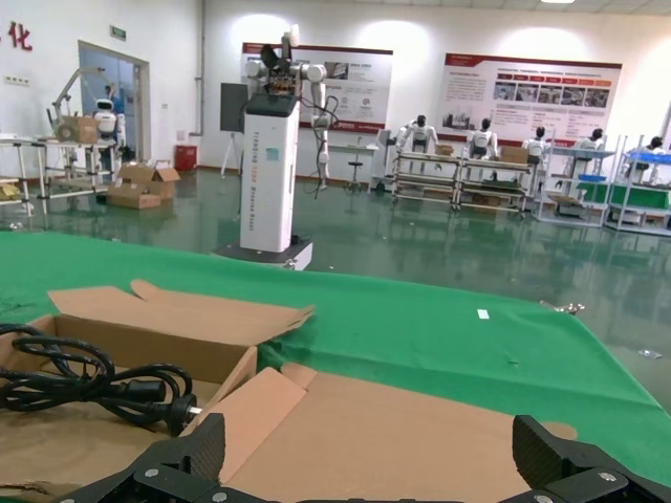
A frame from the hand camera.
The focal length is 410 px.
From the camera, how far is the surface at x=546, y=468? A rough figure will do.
5 in.
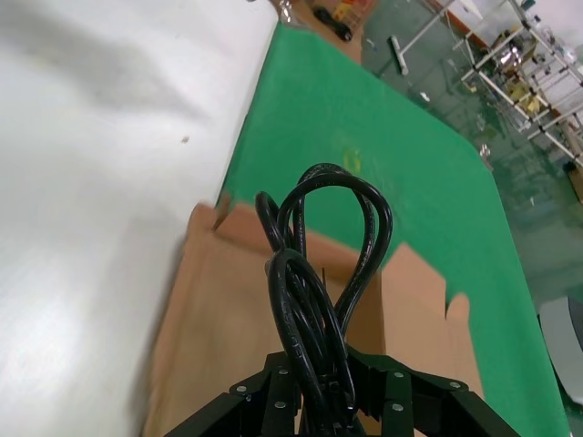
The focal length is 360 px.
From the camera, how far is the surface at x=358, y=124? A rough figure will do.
24 in.
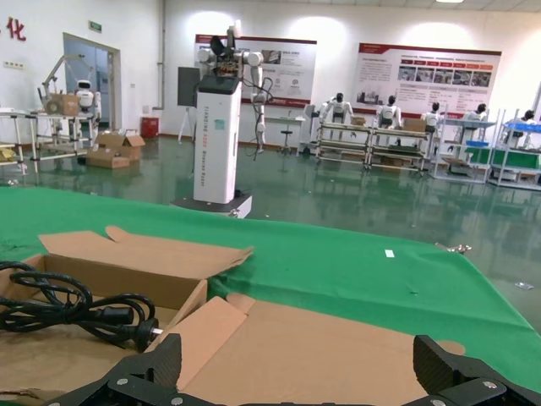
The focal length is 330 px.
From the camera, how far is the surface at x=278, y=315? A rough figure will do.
18 in.
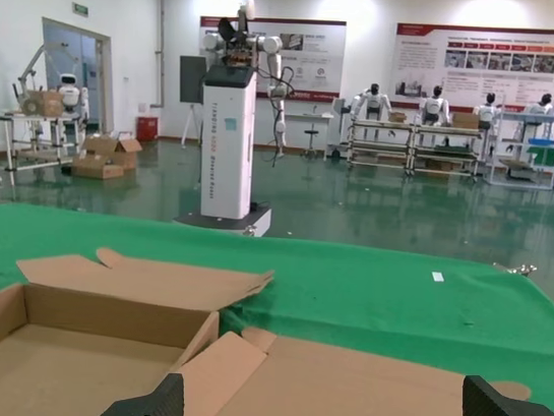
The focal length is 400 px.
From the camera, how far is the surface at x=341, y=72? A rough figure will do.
249 in.
